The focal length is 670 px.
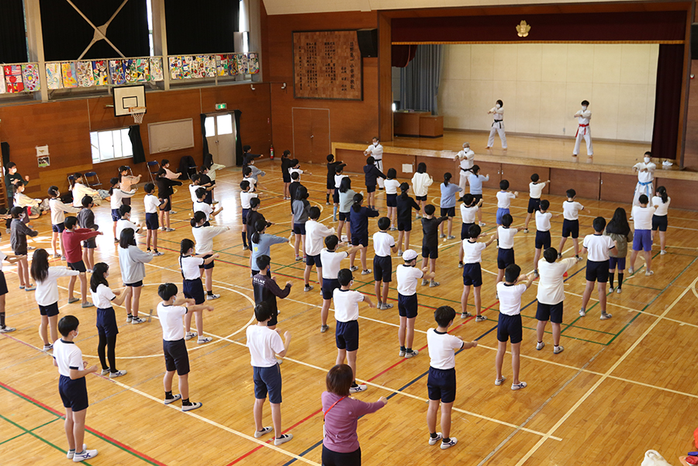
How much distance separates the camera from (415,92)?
92.5 feet

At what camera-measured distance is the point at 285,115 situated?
26531 millimetres

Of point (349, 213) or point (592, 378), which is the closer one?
point (592, 378)

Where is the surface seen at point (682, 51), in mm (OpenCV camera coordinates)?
(9332, -5061, 18812)

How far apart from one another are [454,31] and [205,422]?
55.4 ft

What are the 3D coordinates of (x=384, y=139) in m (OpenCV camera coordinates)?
(1.26, -3.33, 23.97)

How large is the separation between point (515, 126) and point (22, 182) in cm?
1885

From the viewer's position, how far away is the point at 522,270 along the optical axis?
13336 millimetres

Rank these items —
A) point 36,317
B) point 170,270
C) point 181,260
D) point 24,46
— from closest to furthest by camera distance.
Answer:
1. point 181,260
2. point 36,317
3. point 170,270
4. point 24,46

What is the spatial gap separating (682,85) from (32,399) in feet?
58.1

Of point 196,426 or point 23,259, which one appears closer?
point 196,426

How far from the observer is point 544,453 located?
740 centimetres

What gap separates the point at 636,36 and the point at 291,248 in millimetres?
11430

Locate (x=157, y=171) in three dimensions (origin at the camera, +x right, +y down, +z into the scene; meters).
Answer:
(-6.52, -2.09, 22.86)

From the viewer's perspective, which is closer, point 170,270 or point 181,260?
point 181,260

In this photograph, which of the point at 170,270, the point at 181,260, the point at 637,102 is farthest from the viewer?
the point at 637,102

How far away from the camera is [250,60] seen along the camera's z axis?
26078 mm

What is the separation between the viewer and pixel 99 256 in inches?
589

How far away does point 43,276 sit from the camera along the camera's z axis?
921 centimetres

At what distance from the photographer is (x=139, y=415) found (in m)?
8.39

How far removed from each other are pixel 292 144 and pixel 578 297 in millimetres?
16557

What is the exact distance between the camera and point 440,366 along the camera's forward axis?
7.23 meters

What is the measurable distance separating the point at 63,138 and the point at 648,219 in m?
16.3
